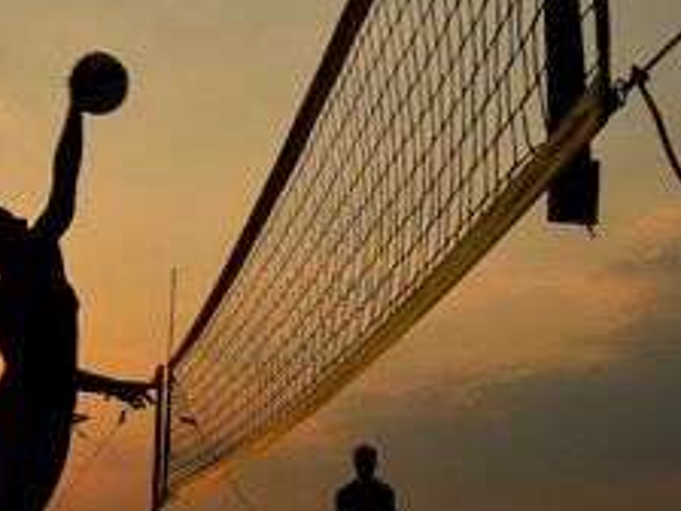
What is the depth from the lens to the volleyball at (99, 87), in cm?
425.4
